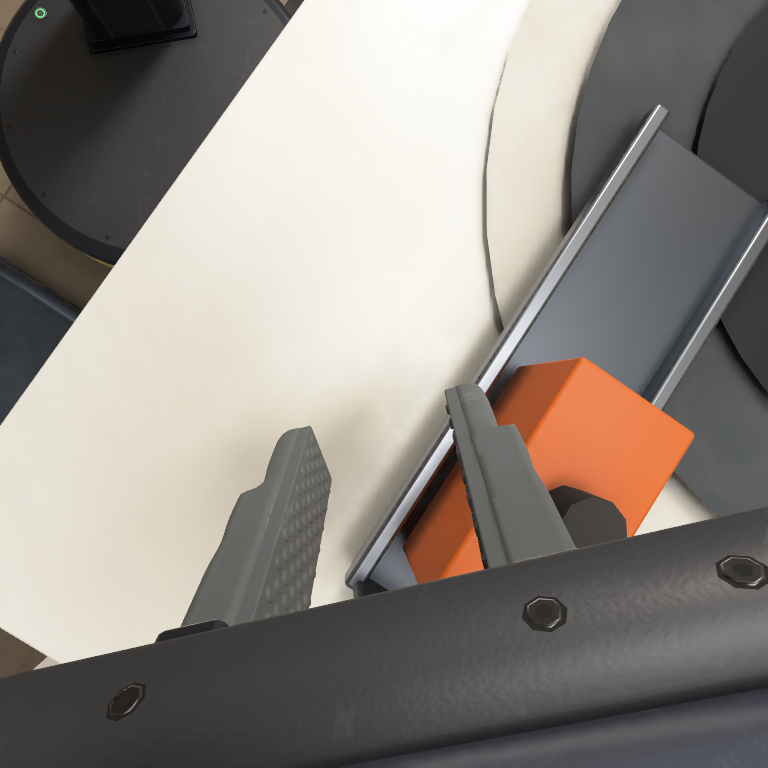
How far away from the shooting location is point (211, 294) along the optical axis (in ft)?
0.826

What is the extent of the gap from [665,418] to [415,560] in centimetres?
10.6

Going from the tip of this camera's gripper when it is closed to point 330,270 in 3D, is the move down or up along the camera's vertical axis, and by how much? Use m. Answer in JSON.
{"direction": "up", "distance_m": 0.071}

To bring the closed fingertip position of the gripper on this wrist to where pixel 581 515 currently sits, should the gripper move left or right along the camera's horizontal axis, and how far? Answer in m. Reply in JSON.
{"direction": "right", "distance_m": 0.059}

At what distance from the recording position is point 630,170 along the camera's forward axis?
23.7cm

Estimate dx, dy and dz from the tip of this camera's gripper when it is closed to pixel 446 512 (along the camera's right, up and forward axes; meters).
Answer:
(0.024, -0.036, 0.053)

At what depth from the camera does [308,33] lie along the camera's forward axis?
0.258 metres

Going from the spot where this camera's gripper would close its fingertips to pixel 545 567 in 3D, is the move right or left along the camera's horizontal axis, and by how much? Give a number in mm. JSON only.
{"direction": "right", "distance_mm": 19}

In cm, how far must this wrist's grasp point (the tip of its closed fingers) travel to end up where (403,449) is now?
10.5

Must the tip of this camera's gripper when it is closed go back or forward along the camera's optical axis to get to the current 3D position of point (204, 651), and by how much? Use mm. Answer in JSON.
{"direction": "back", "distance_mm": 89}

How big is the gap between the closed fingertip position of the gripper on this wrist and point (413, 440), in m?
0.105

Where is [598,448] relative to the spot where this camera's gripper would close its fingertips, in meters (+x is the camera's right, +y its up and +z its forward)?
(0.073, -0.007, 0.023)

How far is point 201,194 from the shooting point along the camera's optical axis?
25.2 cm

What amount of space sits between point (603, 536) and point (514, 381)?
8.9 centimetres

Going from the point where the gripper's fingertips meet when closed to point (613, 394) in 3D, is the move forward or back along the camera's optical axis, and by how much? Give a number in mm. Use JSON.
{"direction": "forward", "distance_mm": 24}

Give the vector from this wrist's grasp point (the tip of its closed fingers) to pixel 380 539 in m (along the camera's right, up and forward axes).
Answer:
(-0.002, -0.052, 0.069)

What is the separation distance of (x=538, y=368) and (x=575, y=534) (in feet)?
0.252

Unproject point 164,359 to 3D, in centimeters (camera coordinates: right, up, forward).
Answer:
(-10.5, 1.2, 24.9)

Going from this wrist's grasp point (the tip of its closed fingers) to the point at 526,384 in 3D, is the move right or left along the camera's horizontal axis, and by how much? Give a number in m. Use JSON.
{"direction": "right", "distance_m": 0.058}

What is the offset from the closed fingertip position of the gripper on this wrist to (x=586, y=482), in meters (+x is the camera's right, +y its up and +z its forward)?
(0.069, -0.018, 0.023)
